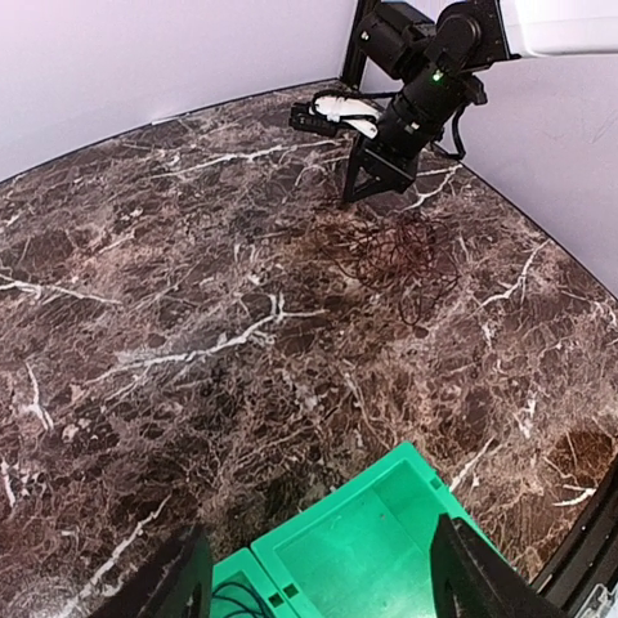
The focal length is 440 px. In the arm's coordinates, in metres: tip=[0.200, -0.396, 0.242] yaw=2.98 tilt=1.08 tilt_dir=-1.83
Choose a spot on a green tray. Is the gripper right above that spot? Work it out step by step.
Green tray: at (350, 559)
Spot straight below the gripper: (274, 576)
Offset right in the picture ≈ 0.062 m
Offset up in the picture ≈ 0.018 m
Picture right, in the arm's axes = (cos(yaw), sin(yaw)) = (cos(2.98), sin(2.98)) = (-0.987, 0.161)
Picture up, in the arm's axes = (-sin(yaw), cos(yaw)) = (-0.161, -0.987)
Move = offset right · picture right + offset up · picture up = 0.062 · (-0.987, 0.161) + 0.018 · (-0.161, -0.987) = (-0.064, -0.008) m
New position = tip + move = (0.200, -0.396) + (-0.064, -0.008) = (0.136, -0.404) m
Length of the move = √((-0.064)² + (-0.008)²) = 0.064 m
Lined up (within 0.02 m)? 0.064 ≥ 0.02, so no
